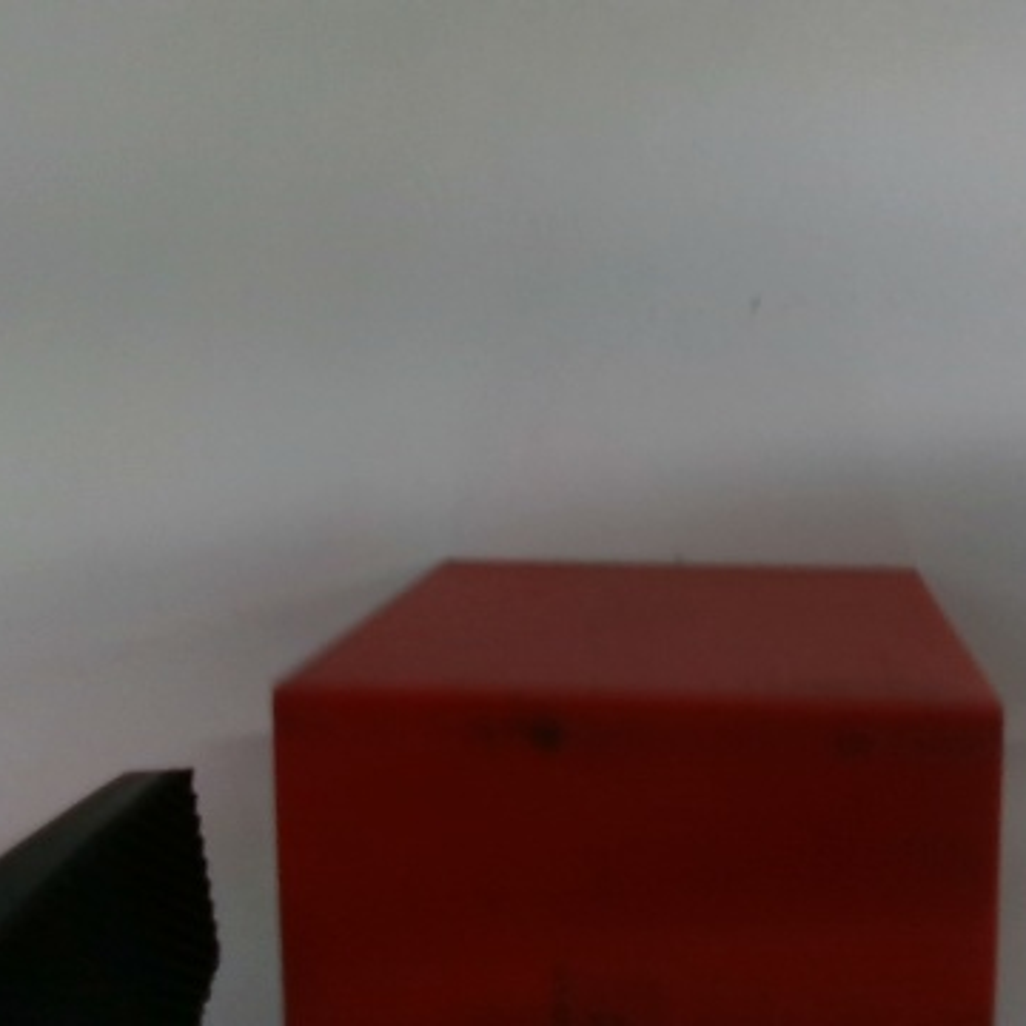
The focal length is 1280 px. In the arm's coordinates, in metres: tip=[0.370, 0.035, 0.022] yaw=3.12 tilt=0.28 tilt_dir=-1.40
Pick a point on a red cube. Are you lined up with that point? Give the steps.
Red cube: pixel (639, 785)
Where the gripper would land: (684, 866)
Error right in the picture ≈ -0.003 m
Error up in the picture ≈ 0.014 m
Picture right, in the arm's axes = (cos(yaw), sin(yaw)) = (cos(3.12), sin(3.12)) = (-1.000, 0.022)
Picture up, in the arm's axes = (-sin(yaw), cos(yaw)) = (-0.022, -1.000)
Move = error right × picture right + error up × picture up = -0.003 × (-1.000, 0.022) + 0.014 × (-0.022, -1.000) = (0.003, -0.014) m
New position = tip + move = (0.370, 0.035) + (0.003, -0.014) = (0.373, 0.021) m
Distance to move = √(0.003² + (-0.014)²) = 0.014 m
Lined up (within 0.02 m)? 0.014 < 0.02, so yes
